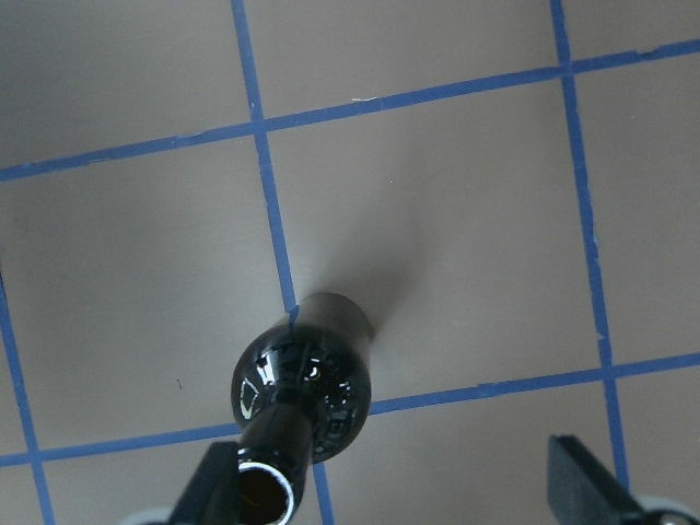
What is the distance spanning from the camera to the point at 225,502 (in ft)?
0.423

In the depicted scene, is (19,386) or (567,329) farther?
(19,386)

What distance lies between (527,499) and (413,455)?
0.324ft

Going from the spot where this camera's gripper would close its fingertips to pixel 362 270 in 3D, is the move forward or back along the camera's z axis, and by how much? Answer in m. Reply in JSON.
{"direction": "forward", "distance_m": 0.245}

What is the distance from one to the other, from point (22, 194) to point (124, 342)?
148mm

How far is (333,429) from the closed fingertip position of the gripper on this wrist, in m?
0.090

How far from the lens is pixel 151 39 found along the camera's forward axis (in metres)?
0.400

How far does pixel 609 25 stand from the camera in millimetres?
381

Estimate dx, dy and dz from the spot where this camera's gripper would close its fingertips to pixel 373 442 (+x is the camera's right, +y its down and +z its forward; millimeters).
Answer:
(3, 90, 254)

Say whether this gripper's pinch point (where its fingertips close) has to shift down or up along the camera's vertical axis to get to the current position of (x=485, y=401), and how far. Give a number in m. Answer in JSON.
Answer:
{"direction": "down", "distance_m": 0.055}

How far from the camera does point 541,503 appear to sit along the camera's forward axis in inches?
16.13

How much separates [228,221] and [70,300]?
14.9cm

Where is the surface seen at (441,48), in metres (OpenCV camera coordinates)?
(0.065, -0.162, 0.389)

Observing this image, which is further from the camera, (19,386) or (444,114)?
(19,386)

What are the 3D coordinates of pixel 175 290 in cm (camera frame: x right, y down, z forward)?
(-14.8, 2.6, 41.4)

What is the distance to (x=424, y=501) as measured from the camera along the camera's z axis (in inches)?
16.34

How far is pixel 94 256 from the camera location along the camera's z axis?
415mm

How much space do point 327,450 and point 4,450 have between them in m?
0.351

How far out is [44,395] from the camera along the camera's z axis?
42.6cm

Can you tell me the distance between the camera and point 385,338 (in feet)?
1.337

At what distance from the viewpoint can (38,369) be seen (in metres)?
0.425

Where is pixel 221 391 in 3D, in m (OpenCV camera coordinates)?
(-0.112, 0.109, 0.418)

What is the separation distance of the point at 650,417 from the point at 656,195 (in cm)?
17.5

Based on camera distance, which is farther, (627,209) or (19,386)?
(19,386)

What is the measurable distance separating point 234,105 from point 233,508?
331 mm
